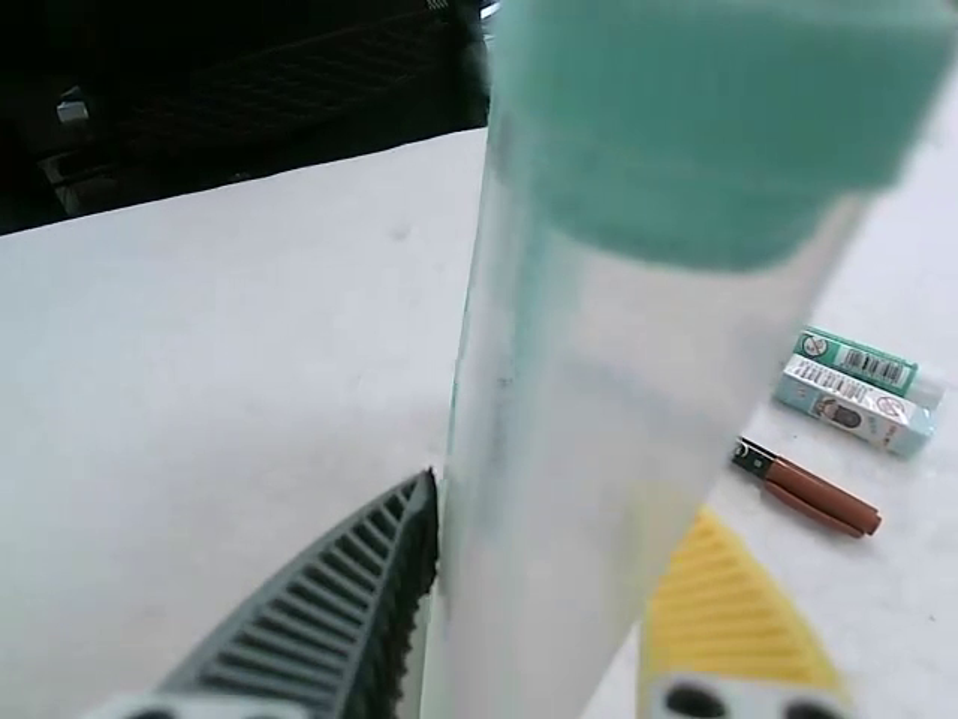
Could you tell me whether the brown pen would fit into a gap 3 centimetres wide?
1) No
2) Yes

2

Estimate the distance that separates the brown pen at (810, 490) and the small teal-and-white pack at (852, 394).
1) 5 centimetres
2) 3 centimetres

1

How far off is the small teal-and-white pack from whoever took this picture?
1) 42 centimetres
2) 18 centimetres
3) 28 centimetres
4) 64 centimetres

3

